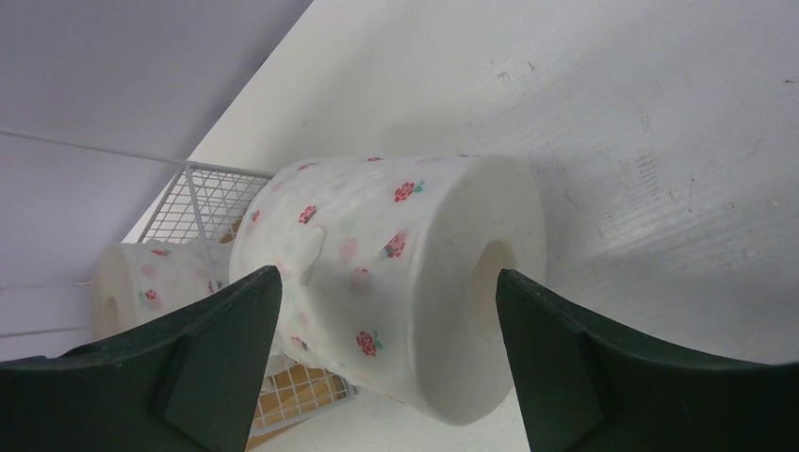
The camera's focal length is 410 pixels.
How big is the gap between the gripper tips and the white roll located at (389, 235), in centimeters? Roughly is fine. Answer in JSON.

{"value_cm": 3}

